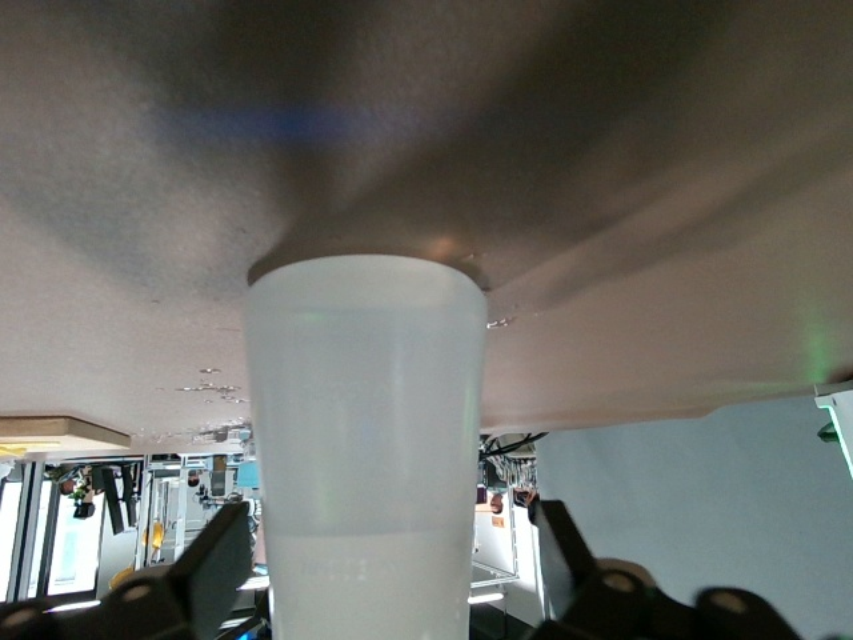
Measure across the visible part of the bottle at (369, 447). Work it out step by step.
True span ≈ 5.8 cm
Opposite edges: (256, 447), (477, 447)
Span in the image = 477 − 256 = 221 px
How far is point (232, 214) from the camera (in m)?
0.104
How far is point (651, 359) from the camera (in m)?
0.304
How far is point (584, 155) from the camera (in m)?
0.089
